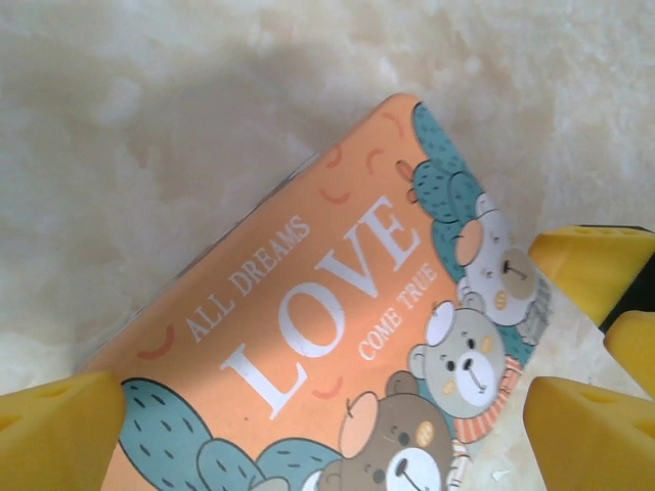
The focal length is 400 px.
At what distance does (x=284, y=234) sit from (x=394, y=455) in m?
0.088

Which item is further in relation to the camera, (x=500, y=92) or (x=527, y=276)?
(x=500, y=92)

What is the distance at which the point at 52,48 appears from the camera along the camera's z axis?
17.0cm

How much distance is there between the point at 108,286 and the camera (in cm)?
17.2

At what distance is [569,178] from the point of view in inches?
13.00

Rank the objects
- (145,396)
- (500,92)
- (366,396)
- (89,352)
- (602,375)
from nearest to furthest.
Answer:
(145,396) → (366,396) → (89,352) → (500,92) → (602,375)

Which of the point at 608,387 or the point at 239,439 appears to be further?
the point at 608,387

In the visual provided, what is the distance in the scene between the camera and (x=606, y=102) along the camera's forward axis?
367mm

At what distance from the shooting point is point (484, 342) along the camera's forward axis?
16.8 centimetres

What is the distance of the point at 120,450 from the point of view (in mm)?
105

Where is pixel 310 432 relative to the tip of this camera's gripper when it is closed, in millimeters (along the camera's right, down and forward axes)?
(-4, 25, 36)

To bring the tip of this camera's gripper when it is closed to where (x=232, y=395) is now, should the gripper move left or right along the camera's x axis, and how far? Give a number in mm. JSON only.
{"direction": "left", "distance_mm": 27}

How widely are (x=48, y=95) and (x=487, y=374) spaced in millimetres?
218

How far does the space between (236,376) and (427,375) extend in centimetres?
7.4

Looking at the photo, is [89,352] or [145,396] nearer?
[145,396]

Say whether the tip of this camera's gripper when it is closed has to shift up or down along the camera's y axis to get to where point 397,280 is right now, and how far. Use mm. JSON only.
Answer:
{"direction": "up", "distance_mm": 22}

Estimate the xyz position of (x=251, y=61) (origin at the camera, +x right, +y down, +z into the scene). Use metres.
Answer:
(-0.037, -0.099, 0.211)

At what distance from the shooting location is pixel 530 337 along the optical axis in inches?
7.12

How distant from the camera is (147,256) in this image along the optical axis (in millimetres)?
180

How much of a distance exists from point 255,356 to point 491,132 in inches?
9.89

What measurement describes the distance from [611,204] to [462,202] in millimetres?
273

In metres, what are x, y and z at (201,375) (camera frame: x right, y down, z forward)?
(-0.035, 0.037, 0.116)

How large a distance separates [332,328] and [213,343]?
0.040 metres

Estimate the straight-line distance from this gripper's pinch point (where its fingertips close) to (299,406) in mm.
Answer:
39

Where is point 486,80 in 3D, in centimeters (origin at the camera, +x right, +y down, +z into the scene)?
(12.2, -12.4, 29.5)

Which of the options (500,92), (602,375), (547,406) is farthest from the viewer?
(602,375)

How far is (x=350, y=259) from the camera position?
14.2 centimetres
